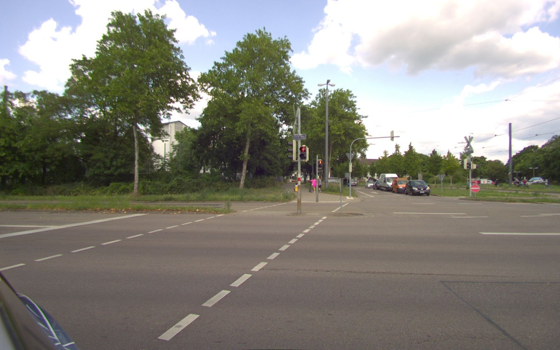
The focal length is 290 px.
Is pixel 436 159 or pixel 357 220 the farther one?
pixel 436 159

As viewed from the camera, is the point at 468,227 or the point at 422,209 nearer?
the point at 468,227

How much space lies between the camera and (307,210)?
14356mm

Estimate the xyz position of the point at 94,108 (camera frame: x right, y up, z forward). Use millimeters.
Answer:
(-18302, 6484, 29381)

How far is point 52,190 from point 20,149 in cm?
428

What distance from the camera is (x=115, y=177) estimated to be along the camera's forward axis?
27.9 m

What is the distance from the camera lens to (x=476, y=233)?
7592 millimetres

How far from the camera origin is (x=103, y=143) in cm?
2639

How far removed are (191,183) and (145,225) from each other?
19458 millimetres

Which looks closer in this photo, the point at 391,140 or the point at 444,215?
the point at 444,215

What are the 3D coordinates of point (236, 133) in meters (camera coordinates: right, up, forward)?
(-3.42, 3.46, 25.45)

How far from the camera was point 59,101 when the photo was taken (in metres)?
23.9

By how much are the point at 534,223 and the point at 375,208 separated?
644cm

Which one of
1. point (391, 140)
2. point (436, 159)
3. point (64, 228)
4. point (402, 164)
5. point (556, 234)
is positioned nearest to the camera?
point (556, 234)

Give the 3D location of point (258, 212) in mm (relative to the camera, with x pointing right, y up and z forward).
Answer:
(-777, -1674, 12923)

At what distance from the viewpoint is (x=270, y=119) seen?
1080 inches

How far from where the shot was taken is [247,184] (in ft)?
105

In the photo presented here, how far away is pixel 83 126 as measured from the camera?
26.1 metres

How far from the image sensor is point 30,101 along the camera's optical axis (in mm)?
27788

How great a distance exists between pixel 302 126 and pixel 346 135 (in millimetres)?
12009

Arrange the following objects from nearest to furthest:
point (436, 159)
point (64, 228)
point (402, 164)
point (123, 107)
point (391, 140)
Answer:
point (64, 228), point (123, 107), point (391, 140), point (402, 164), point (436, 159)

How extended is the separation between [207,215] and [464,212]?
36.7 feet

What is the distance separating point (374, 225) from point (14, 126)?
30.8 m
